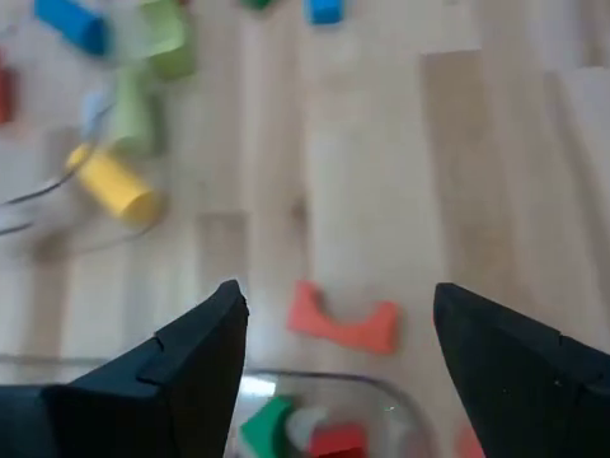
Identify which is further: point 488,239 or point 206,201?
point 206,201

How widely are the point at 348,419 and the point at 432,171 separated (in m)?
0.172

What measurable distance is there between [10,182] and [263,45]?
0.747 feet

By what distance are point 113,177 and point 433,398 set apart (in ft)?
0.814

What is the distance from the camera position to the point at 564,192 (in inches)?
10.76

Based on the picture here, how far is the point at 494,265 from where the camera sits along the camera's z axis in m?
0.265

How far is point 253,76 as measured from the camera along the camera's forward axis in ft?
1.066

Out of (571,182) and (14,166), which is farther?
(14,166)

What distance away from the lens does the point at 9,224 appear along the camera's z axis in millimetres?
309

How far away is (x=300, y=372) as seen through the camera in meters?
0.258

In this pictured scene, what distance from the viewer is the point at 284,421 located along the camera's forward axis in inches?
9.17

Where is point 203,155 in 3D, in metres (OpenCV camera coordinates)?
(-0.076, -0.055, 0.309)

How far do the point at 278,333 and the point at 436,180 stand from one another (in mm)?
149

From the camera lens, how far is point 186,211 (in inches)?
11.71

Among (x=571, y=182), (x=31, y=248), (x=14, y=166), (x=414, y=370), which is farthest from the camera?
(x=14, y=166)

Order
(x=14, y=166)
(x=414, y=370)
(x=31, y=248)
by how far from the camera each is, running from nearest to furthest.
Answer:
(x=414, y=370) → (x=31, y=248) → (x=14, y=166)

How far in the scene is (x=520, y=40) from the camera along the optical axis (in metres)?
0.310

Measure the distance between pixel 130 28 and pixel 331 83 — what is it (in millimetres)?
183

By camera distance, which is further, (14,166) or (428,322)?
(14,166)

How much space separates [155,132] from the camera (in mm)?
319

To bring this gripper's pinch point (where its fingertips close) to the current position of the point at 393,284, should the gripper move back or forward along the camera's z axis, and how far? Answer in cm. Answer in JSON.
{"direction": "forward", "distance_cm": 15.8}

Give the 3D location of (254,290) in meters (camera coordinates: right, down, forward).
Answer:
(-0.034, 0.041, 0.276)

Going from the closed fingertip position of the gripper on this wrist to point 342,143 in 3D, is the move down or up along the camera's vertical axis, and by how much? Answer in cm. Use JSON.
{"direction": "up", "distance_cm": 8.2}

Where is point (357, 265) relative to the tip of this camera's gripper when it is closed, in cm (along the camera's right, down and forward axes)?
(2.5, 0.4, 16.4)

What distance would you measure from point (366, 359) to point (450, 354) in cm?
16.8

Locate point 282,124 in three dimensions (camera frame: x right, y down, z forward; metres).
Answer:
(-0.017, -0.079, 0.310)

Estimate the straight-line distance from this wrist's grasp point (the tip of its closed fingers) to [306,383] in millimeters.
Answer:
165
